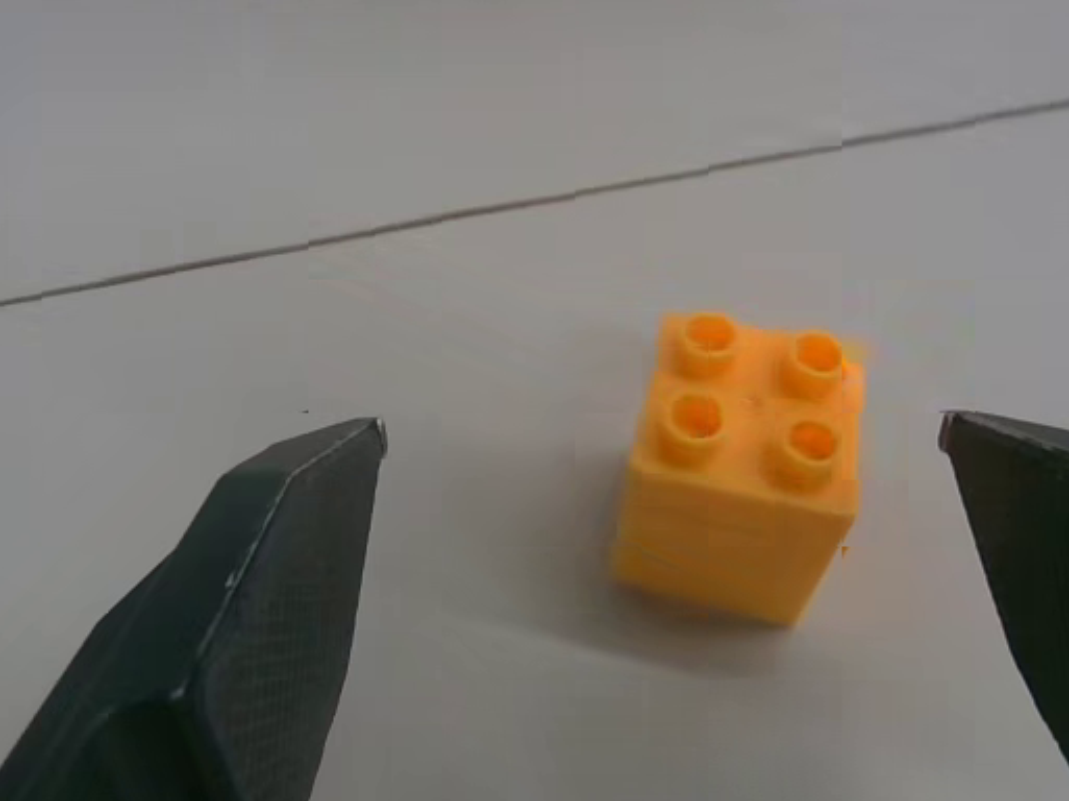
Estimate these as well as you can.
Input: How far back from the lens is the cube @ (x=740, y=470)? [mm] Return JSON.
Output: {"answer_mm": 106}
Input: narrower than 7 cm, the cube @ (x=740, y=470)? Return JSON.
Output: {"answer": true}
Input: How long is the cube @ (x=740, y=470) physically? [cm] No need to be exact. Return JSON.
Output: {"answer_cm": 4}
